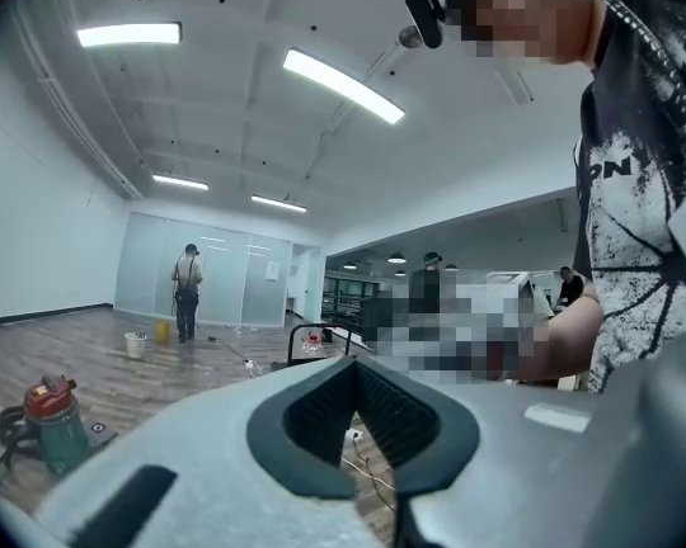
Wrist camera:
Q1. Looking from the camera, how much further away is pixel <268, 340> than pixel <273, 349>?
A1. Approximately 54 cm

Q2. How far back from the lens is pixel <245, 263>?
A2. Approximately 486 cm

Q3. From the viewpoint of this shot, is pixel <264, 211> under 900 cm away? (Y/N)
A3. Y

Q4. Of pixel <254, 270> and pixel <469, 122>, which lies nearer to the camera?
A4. Pixel <469, 122>

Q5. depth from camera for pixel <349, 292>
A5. Approximately 602 cm

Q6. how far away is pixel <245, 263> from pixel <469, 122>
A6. Approximately 562 cm

